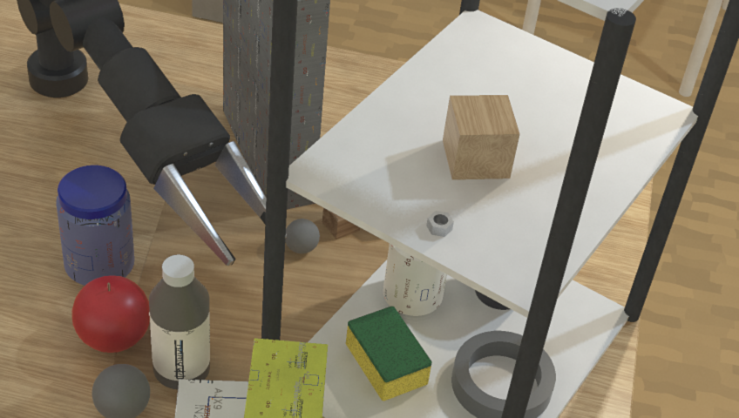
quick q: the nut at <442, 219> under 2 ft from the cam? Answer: No
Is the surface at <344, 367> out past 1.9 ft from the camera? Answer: Yes
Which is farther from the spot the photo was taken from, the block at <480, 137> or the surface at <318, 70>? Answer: The surface at <318, 70>
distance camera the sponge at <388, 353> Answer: 4.2 ft
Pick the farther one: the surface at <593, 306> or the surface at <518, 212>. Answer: The surface at <593, 306>
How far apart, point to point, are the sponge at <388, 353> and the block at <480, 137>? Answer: 1.0 ft
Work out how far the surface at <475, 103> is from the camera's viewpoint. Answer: 3.6 ft
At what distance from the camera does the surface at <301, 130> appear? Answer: 4.6 ft
